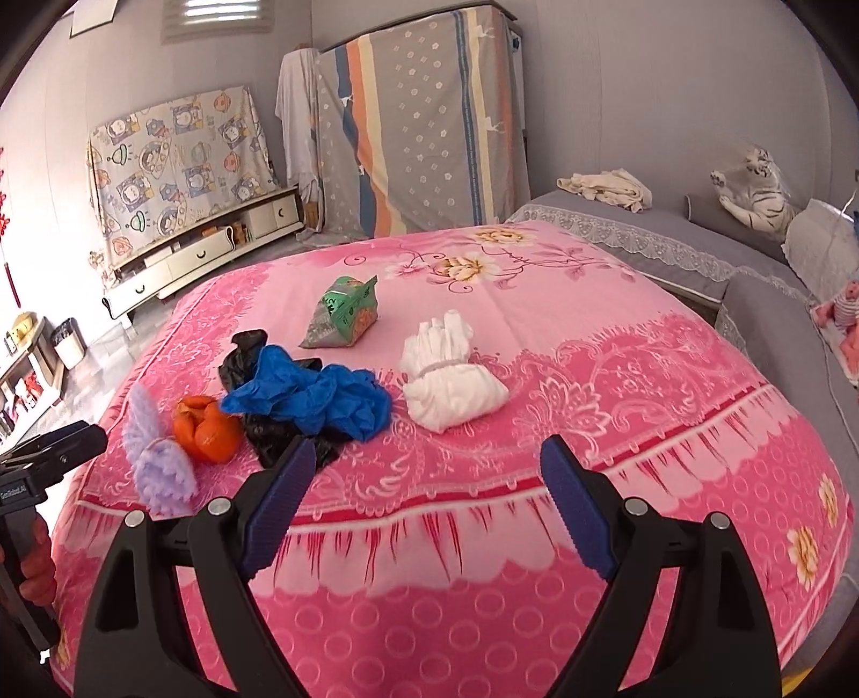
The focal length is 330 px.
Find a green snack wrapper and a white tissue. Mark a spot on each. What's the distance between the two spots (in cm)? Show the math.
Green snack wrapper: pixel (344, 313), depth ≈ 27.6 cm
White tissue: pixel (449, 391), depth ≈ 21.4 cm
Gap across the image ≈ 10.3 cm
Depth gap = 27.6 - 21.4 = 6.2 cm
Distance = √(gap across the image² + depth gap²) = √(10.3² + 6.2²) = 12.0 cm
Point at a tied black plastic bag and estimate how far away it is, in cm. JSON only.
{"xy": [269, 437], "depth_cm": 19.2}
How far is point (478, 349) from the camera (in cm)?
28.2
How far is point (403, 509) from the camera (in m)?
0.170
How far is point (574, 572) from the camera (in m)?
0.123
